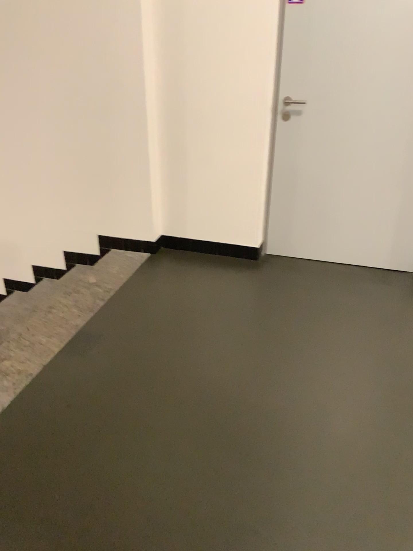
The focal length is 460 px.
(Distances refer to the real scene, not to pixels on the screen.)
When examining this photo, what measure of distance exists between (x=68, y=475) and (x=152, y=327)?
0.94 metres

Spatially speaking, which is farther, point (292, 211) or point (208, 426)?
point (292, 211)

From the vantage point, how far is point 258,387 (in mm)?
2018

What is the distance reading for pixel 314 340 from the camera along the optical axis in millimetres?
2330

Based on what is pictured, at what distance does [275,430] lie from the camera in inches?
70.9

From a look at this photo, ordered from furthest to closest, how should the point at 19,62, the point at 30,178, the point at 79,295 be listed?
1. the point at 30,178
2. the point at 19,62
3. the point at 79,295

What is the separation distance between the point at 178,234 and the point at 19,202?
1.20 meters

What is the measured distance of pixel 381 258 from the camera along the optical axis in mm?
3002

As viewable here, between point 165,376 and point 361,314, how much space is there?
1.17 metres

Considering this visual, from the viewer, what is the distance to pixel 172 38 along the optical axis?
105 inches

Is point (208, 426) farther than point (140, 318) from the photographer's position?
No

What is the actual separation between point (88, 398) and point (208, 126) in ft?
5.79

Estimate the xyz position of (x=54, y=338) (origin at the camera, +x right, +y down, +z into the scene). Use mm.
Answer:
(-764, 344, 2309)

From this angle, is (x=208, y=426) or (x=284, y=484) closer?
(x=284, y=484)

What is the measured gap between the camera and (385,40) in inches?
97.0

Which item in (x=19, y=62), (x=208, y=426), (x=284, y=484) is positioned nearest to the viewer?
(x=284, y=484)

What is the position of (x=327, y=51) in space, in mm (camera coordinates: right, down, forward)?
(678, -1217, 2566)

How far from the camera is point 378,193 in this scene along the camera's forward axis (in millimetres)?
2830

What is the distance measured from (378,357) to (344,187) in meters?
1.15

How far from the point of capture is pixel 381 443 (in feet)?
5.73

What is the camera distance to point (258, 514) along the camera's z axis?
1.48 m

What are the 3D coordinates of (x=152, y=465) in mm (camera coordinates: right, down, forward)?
(-190, 700, 1646)

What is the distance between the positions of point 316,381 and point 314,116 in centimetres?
158
